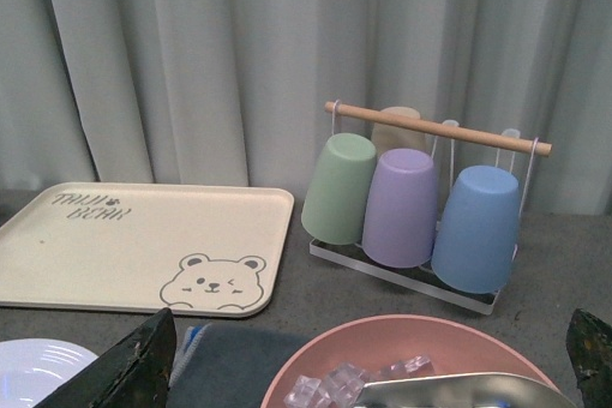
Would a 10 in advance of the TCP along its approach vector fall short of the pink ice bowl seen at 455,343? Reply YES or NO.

NO

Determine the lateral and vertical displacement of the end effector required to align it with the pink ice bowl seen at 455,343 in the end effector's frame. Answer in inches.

right by 3.6 in; down by 7.7 in

